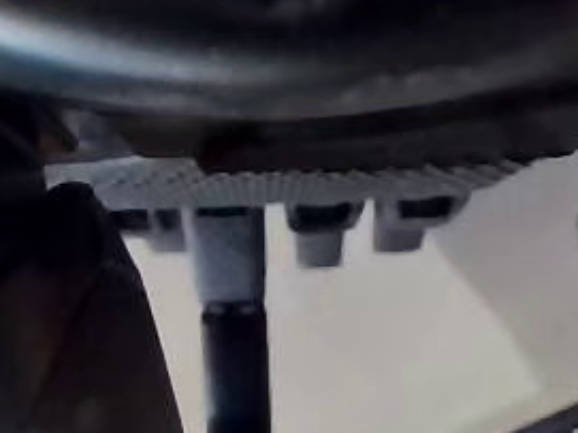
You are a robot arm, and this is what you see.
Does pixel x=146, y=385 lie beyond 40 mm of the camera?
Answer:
Yes.
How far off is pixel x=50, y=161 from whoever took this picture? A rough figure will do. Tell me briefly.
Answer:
Roughly 71 mm.
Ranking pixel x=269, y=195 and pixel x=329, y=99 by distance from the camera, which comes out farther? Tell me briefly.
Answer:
pixel x=269, y=195
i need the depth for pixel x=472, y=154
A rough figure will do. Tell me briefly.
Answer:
I'd estimate 70 mm.
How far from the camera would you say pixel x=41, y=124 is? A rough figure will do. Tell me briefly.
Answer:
Depth: 62 mm.
